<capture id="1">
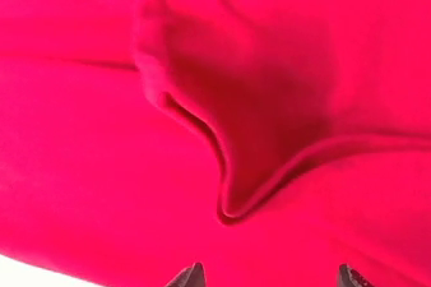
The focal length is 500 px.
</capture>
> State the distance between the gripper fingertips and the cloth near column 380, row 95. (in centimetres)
7.9 cm
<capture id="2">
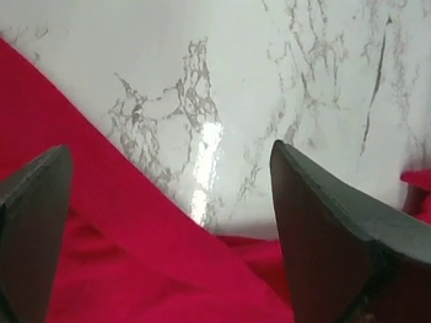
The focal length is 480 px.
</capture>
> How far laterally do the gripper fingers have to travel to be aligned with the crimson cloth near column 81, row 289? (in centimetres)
left by 4.6 cm
